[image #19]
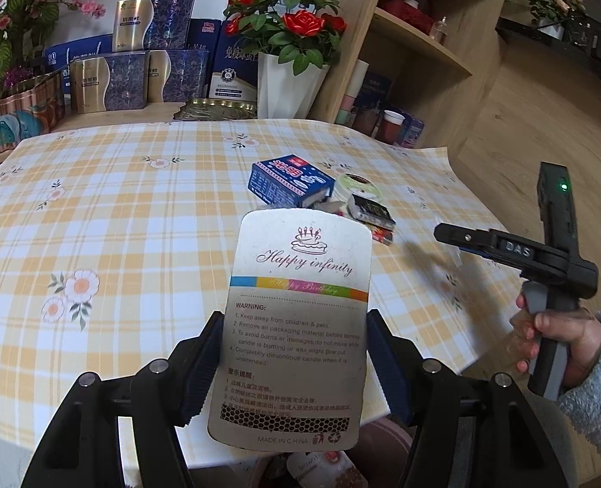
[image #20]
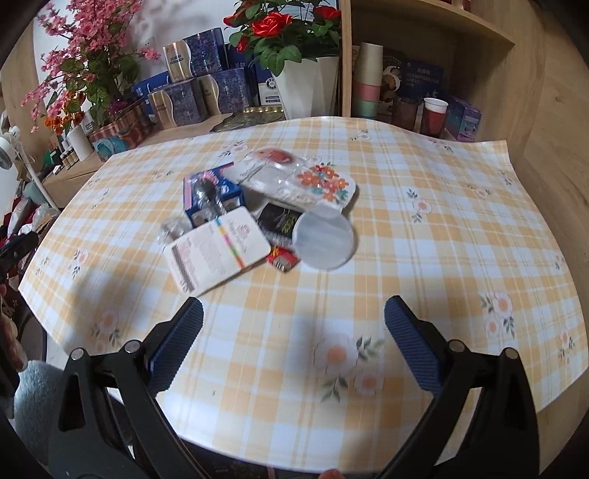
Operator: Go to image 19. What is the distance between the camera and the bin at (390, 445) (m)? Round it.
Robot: 0.31 m
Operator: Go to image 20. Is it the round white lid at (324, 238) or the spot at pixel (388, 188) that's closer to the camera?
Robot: the round white lid at (324, 238)
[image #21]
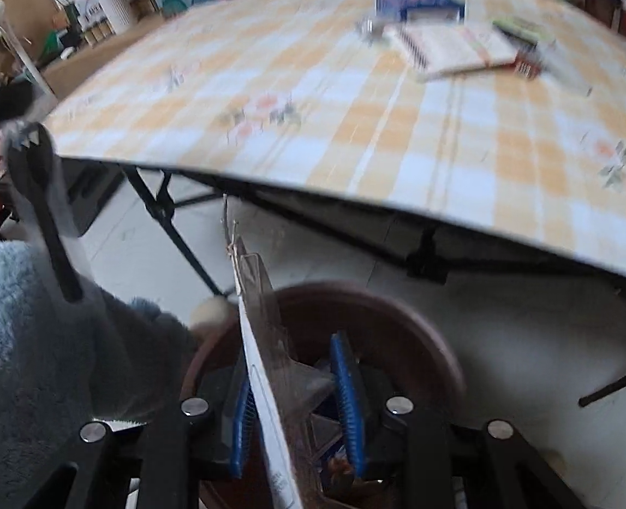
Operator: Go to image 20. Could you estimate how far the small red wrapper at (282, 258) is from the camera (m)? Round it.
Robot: 0.24 m
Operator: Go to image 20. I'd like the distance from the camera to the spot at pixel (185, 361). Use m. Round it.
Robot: 0.17 m
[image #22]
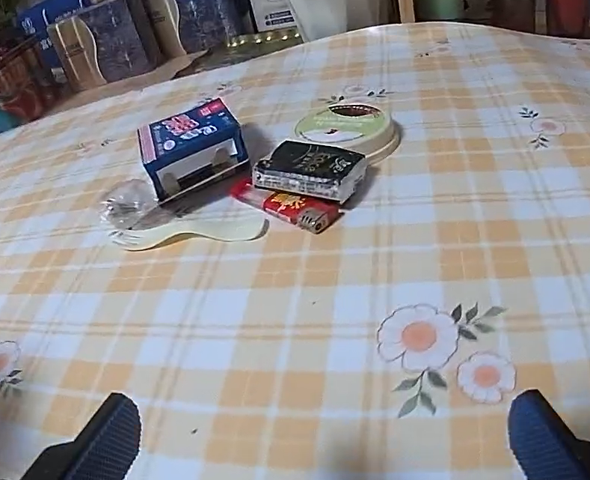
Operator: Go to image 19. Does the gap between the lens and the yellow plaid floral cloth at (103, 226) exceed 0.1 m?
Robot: yep
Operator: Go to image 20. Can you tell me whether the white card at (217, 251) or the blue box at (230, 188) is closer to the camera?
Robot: the white card
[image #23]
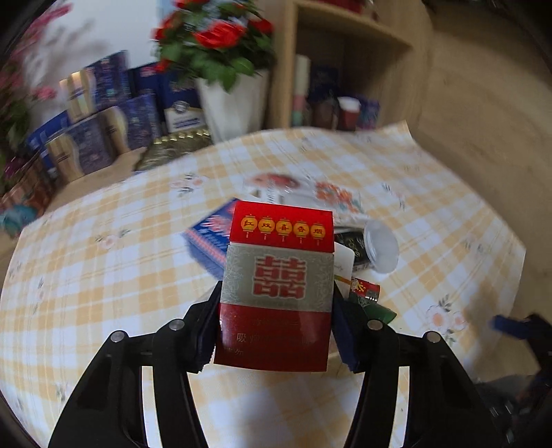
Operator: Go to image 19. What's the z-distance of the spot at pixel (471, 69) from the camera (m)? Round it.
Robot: 0.56 m
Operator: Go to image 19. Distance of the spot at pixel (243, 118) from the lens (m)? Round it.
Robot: 0.62 m
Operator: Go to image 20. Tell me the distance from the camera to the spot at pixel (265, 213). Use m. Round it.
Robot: 0.26 m
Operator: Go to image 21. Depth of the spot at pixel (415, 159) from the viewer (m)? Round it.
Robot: 0.19 m
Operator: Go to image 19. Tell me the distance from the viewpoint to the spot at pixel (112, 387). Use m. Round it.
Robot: 0.06 m
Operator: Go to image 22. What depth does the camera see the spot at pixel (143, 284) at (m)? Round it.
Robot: 0.29 m
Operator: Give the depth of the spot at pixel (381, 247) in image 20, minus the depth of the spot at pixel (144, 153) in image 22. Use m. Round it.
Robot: -0.10 m
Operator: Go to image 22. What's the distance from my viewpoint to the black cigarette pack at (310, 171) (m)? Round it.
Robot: 0.30 m
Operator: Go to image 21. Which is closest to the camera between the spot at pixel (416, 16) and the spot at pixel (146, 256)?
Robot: the spot at pixel (416, 16)
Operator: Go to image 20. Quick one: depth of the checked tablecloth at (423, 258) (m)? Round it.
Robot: 0.23 m
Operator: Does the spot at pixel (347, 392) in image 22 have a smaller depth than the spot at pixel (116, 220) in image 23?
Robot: yep
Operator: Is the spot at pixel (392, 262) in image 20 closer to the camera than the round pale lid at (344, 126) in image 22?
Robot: yep
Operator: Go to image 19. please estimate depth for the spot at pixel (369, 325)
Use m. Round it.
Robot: 0.11 m
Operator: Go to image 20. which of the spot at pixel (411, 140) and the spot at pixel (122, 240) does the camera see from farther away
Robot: the spot at pixel (411, 140)
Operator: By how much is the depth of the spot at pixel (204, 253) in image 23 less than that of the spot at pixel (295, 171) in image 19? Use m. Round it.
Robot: 0.15 m
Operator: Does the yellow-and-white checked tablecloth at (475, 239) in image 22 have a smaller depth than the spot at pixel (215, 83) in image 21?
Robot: yep
